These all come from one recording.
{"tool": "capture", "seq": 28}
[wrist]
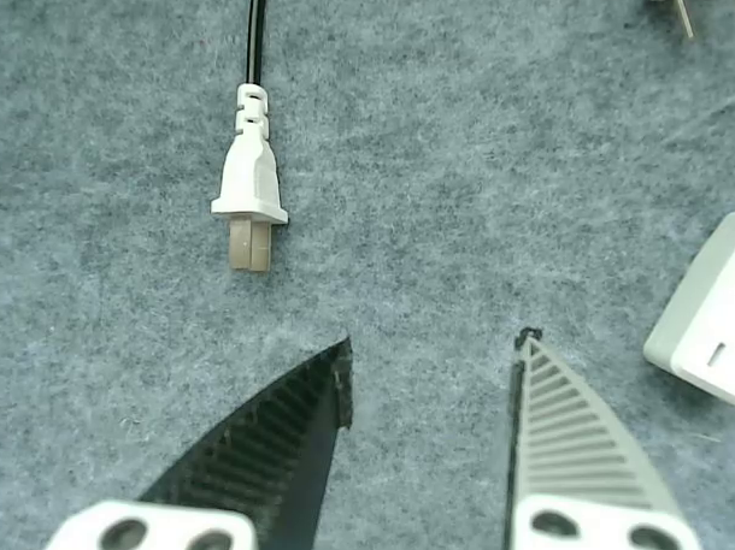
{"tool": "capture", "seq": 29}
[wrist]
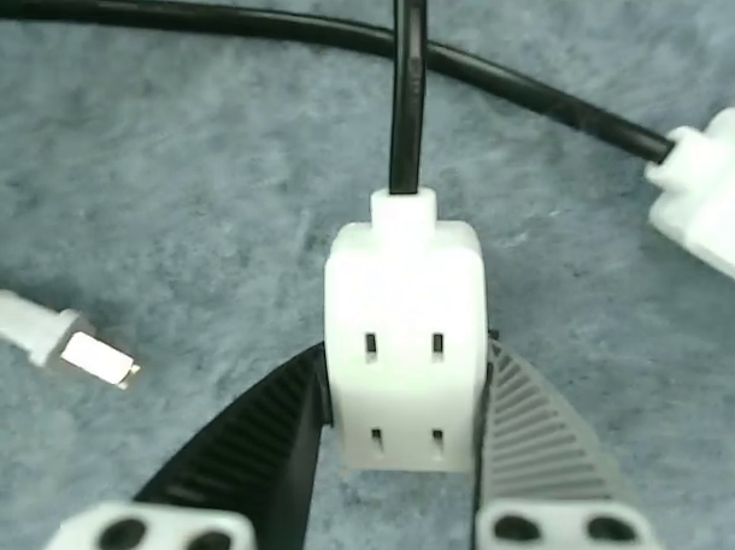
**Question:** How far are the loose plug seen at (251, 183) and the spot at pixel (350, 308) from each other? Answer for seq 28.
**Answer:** 1.9 inches.

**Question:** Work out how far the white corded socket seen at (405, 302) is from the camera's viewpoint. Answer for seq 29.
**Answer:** 4.0 inches.

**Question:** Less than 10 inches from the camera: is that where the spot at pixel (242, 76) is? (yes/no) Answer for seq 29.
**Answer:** Yes.

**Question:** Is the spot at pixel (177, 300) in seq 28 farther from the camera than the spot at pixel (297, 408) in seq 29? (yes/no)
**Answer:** Yes.

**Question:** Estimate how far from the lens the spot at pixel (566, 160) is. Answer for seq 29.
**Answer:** 4.5 inches.

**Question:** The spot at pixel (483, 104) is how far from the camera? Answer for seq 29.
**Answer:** 4.4 inches.

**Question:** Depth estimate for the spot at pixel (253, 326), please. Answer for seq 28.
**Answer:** 6.7 inches.

